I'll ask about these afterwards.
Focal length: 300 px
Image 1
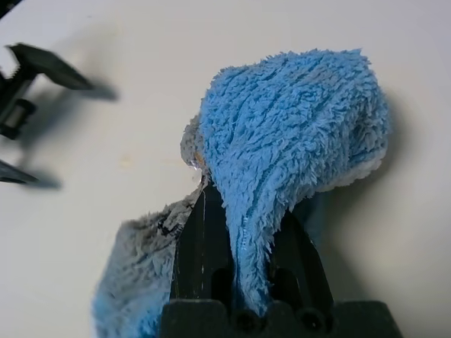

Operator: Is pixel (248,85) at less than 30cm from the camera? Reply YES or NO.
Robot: YES
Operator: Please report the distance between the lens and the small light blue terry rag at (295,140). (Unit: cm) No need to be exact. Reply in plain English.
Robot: Looking through the camera, the small light blue terry rag at (295,140) is about 9cm away.
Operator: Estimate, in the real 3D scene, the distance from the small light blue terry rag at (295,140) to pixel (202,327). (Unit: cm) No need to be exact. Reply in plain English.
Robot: The real-world distance between the small light blue terry rag at (295,140) and pixel (202,327) is approximately 6cm.
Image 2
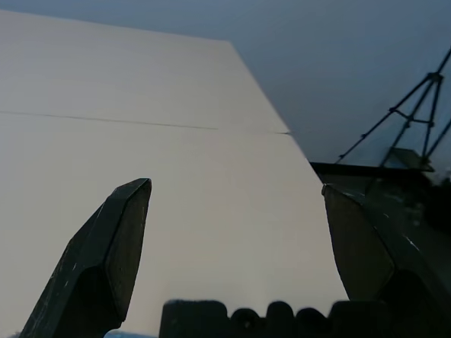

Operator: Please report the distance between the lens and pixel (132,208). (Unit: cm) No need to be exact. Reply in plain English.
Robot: In this image, the depth of pixel (132,208) is roughly 9cm.
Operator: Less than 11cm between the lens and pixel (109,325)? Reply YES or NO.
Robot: YES
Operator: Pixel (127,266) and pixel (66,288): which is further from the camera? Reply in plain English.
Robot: Of pixel (127,266) and pixel (66,288), the more remote from the camera is pixel (127,266).
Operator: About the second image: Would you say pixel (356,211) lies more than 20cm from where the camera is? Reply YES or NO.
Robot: NO
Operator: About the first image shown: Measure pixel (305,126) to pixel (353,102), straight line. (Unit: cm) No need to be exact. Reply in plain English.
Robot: Taking depth into account, pixel (305,126) and pixel (353,102) are 2cm apart.
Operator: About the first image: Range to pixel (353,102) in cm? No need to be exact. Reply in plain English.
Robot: Relative to the camera, pixel (353,102) sits at a depth of 10cm.
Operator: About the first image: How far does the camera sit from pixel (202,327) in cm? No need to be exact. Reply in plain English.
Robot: The depth at pixel (202,327) is 6cm.
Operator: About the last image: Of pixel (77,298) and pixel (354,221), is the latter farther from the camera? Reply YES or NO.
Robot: YES
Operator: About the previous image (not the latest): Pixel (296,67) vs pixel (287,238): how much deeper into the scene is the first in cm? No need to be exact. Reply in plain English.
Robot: The range offset of pixel (296,67) beyond pixel (287,238) is 2cm.
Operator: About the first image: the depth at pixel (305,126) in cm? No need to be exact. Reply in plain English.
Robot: The depth at pixel (305,126) is 10cm.
